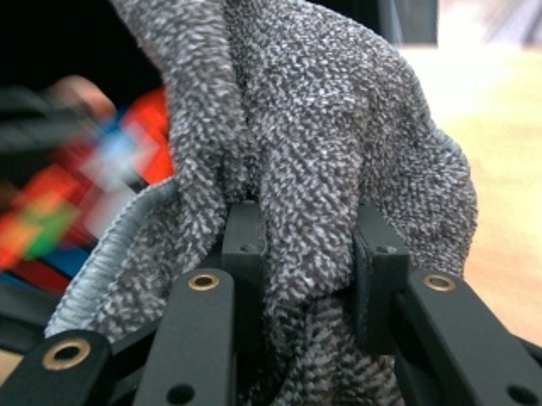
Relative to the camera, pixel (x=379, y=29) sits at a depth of 1381 mm.
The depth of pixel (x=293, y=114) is 89 mm.
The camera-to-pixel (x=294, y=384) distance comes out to 75 mm.
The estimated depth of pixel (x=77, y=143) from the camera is 145 mm.
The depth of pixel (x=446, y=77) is 436 mm.
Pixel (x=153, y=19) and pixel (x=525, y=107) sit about 379 mm from each other.
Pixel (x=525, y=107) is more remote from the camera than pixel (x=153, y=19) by 257 mm.
